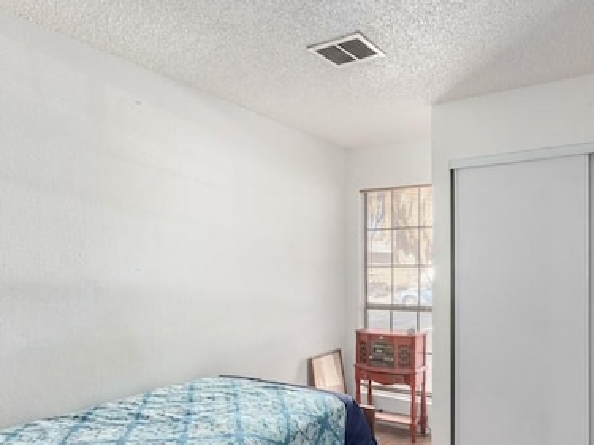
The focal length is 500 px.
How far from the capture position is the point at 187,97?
3.21 metres

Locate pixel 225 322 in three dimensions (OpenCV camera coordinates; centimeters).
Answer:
(-48, 68, 338)

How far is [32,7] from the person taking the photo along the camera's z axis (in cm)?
235

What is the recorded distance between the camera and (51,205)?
250 centimetres

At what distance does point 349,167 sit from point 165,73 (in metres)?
2.16

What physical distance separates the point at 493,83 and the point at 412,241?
1.80m

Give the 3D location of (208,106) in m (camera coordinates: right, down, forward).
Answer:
(-0.57, -0.74, 3.35)

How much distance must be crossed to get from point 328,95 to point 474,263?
4.75ft

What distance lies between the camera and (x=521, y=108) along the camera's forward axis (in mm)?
3041

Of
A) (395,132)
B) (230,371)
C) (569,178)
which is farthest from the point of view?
(395,132)

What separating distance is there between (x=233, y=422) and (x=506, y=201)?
2073 mm

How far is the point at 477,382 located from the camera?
305 centimetres

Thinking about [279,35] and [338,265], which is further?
[338,265]

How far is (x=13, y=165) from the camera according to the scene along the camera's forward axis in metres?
2.38

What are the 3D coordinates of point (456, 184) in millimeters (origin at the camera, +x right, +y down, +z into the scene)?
(1065, -247, 3255)

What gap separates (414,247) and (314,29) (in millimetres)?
2538

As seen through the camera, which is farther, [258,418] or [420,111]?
[420,111]

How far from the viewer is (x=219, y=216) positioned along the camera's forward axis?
339cm

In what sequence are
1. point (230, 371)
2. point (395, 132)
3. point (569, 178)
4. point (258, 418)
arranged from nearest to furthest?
point (258, 418) → point (569, 178) → point (230, 371) → point (395, 132)

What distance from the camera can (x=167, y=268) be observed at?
9.89 ft

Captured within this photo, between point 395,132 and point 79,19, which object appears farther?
point 395,132

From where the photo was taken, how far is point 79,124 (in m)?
2.65

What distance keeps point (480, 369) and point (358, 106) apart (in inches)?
76.9
